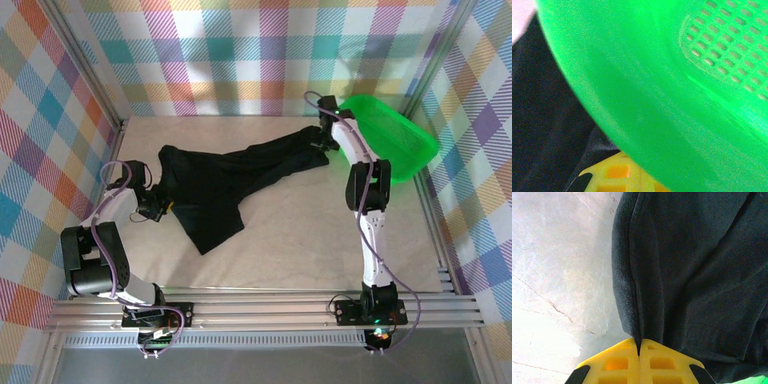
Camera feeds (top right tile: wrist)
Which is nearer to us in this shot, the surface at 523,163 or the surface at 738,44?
The closer one is the surface at 738,44.
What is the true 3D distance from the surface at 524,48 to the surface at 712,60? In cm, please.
My estimate is 15.5 cm.
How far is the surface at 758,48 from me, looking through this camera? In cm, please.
Maybe 11.5 cm.
